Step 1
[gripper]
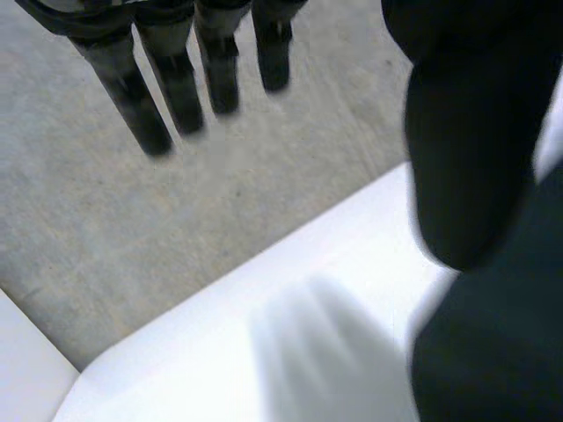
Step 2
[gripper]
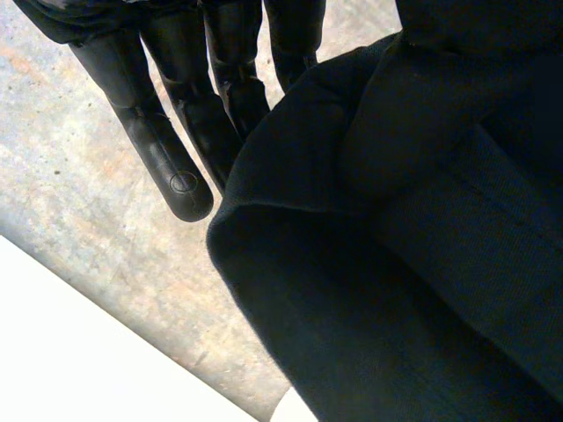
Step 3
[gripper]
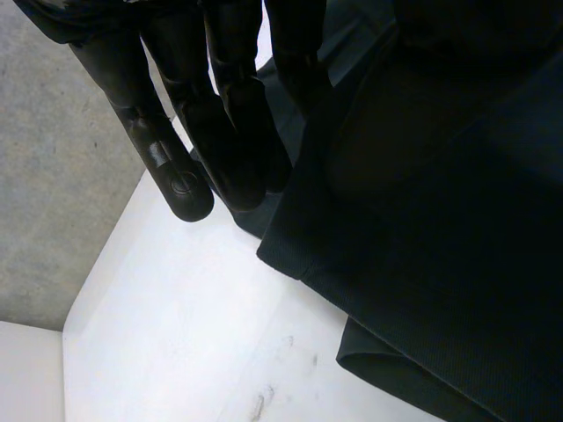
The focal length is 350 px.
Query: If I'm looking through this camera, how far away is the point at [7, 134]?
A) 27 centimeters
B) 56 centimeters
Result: B) 56 centimeters
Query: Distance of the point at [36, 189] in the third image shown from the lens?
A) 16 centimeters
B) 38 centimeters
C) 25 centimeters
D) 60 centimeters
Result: D) 60 centimeters
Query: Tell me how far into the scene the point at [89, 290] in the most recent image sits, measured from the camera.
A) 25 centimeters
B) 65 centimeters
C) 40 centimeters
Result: B) 65 centimeters
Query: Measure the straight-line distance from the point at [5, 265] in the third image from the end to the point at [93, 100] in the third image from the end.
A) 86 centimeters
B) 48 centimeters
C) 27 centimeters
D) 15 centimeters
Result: C) 27 centimeters
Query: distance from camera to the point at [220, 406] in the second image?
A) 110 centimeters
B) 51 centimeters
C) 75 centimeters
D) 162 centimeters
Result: B) 51 centimeters
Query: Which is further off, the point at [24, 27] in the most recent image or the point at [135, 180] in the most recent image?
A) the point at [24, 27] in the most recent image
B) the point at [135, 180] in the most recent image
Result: B) the point at [135, 180] in the most recent image
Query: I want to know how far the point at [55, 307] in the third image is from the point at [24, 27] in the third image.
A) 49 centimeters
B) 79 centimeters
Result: A) 49 centimeters
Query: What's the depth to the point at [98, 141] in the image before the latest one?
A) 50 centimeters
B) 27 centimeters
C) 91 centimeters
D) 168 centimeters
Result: A) 50 centimeters
